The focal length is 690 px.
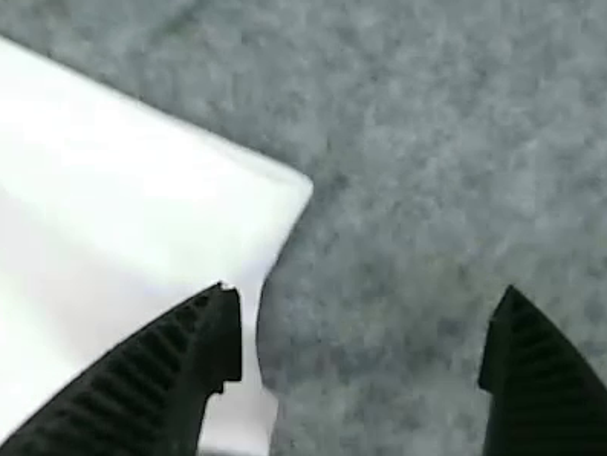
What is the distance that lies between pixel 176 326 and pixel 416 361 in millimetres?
77

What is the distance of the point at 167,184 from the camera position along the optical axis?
0.491ft

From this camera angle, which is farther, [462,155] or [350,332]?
[350,332]

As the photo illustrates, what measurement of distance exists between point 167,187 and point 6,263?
41 millimetres

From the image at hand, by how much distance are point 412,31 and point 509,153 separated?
1.33 inches

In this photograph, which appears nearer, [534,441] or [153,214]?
[534,441]

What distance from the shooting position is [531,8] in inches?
5.26

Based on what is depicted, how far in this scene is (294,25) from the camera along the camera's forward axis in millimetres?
136

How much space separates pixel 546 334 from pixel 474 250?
4.5cm

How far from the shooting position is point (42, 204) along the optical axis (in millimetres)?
151

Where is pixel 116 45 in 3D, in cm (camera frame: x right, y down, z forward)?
(-3.7, -3.7, 13.8)

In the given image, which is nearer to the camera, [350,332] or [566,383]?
[566,383]

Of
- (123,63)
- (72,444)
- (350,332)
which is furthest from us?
(350,332)

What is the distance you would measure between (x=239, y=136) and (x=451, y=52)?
4.6 cm

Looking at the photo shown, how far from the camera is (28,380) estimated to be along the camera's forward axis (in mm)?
159

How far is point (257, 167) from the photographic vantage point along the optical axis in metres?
0.148

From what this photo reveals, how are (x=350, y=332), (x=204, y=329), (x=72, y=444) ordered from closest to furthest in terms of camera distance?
(x=72, y=444)
(x=204, y=329)
(x=350, y=332)

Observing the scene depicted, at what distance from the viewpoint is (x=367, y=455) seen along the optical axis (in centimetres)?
18.7

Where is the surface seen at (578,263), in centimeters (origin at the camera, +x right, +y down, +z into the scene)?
(6.2, 0.8, 16.0)

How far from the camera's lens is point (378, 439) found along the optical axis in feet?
0.605

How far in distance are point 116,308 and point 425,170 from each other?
0.252 feet

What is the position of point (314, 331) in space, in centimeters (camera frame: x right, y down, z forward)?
(0.3, 2.5, 16.9)

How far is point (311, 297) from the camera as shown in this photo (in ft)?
0.541
